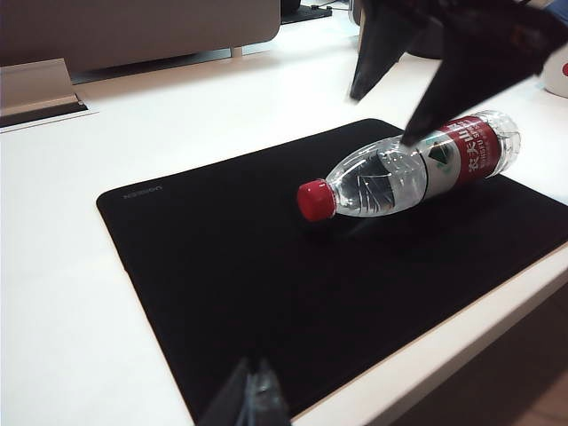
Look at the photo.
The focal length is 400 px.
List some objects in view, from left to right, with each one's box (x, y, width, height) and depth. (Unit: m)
gray desk divider panel: [0, 0, 280, 72], 0.645 m
black desk mat: [98, 120, 470, 301], 0.309 m
plastic water bottle: [297, 111, 223, 110], 0.330 m

